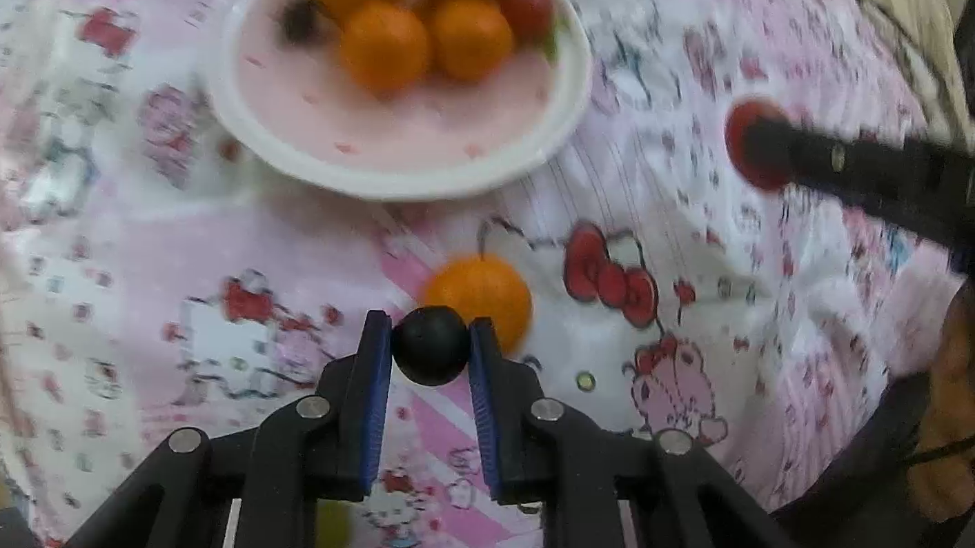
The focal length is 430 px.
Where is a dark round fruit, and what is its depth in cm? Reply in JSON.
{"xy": [430, 346], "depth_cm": 10.9}
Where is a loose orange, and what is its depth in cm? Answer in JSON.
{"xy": [481, 295], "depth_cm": 15.3}
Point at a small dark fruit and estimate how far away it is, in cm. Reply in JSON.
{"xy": [297, 17], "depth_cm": 19.8}
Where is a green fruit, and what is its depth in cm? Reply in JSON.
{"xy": [332, 533], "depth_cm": 12.1}
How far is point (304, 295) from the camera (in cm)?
16.9
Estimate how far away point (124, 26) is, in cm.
18.1
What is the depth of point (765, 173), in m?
0.118
